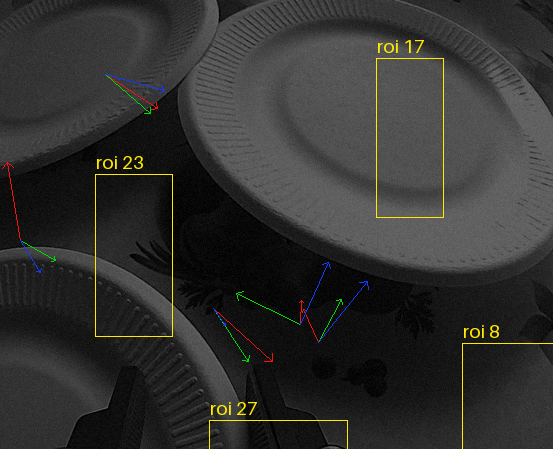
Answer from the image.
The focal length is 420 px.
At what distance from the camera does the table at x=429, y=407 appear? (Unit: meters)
0.122m, roughly.
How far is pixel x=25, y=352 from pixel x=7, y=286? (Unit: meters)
Roughly 0.025m in a straight line.
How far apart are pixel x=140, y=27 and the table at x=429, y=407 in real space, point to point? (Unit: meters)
Close to 0.225m.
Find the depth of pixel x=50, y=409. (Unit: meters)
Close to 0.114m.
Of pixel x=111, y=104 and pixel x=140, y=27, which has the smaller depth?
Closer: pixel x=111, y=104
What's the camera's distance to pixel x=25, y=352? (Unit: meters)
It's about 0.122m away.
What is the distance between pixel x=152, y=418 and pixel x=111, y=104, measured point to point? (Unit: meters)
Roughly 0.128m.
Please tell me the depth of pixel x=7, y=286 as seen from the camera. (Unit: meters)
That's 0.124m.
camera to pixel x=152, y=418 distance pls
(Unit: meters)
Roughly 0.111m from the viewpoint.
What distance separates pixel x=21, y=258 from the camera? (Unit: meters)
Around 0.126m.
